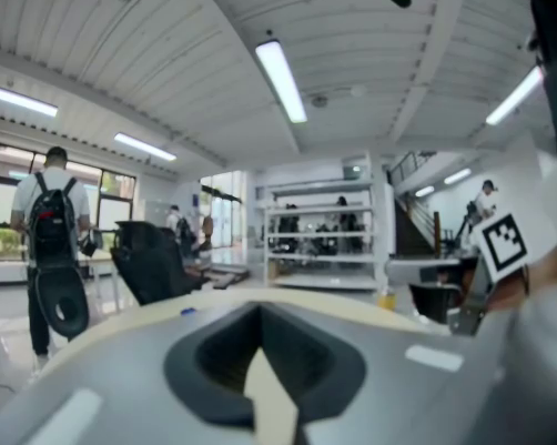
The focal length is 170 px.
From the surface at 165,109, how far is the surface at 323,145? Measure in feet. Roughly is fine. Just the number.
10
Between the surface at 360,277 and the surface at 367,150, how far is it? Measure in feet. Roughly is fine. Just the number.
8
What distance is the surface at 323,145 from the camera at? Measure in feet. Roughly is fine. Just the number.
11
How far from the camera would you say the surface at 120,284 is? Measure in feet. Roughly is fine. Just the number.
8
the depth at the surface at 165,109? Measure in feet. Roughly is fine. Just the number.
6
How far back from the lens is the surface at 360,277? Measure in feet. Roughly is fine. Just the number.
10
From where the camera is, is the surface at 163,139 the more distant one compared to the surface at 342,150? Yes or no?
no
